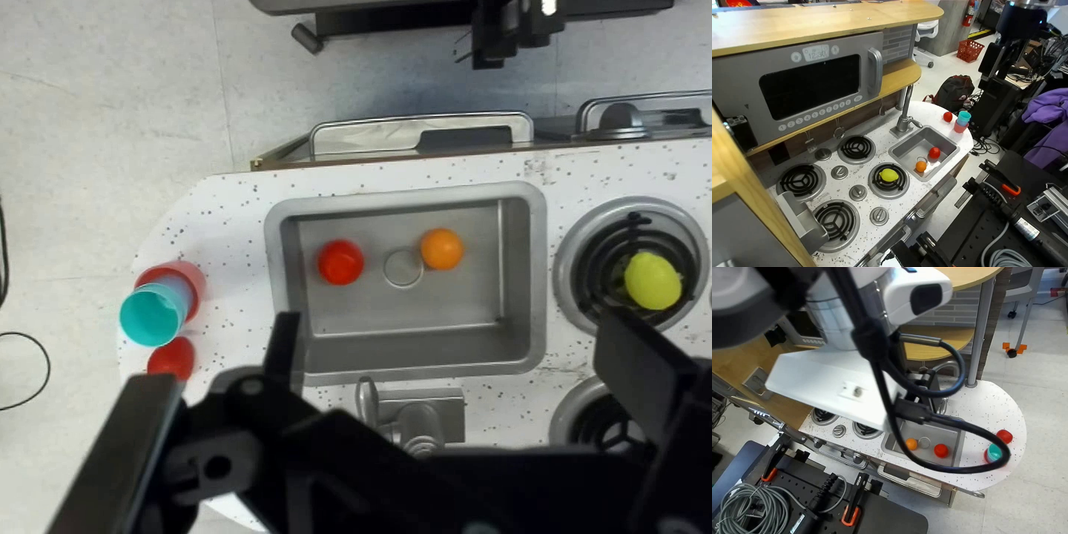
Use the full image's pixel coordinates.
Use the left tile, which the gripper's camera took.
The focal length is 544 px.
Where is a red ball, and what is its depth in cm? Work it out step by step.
Location: (341, 261)
Edge pixels: (316, 262), (364, 262)
Size in the image = 364 - 316 = 48 px
True size ~ 4.7 cm
Distance from the camera = focal length * true size / size in the image = 544 * 4.7 / 48 = 53.3 cm
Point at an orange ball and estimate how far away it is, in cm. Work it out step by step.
Location: (443, 249)
Edge pixels: (420, 249), (464, 249)
Size in the image = 464 - 420 = 44 px
True size ~ 4.3 cm
Distance from the camera = focal length * true size / size in the image = 544 * 4.3 / 44 = 53.2 cm
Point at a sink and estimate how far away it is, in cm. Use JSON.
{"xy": [359, 311], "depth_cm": 57.8}
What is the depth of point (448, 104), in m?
1.029
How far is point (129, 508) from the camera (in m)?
0.079
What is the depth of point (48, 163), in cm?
102.8
